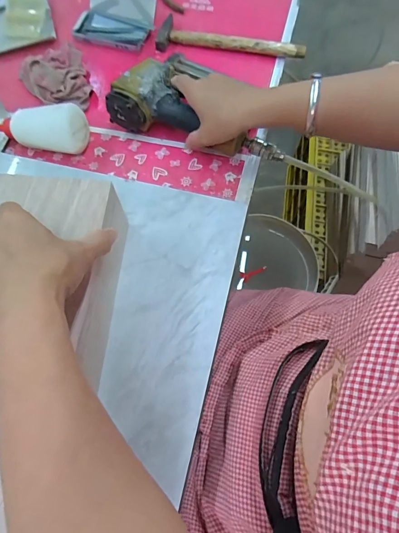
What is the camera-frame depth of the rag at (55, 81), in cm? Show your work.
Edges: (19, 77), (89, 77)
Real size across the line of sight ≈ 11.3 cm
Size in pixels = 89 − 19 = 70 px
Focal length ≈ 340 px
Distance = focal length × real size ÷ size in pixels = 340 × 11.3 ÷ 70 = 54.9 cm
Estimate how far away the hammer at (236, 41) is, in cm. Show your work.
Edges: (155, 38), (305, 46)
Real size across the line of sight ≈ 25.2 cm
Size in pixels = √((305 − 155)² + (46 − 38)²) = 150 px
Distance = focal length × real size ÷ size in pixels = 340 × 25.2 ÷ 150 = 57.1 cm
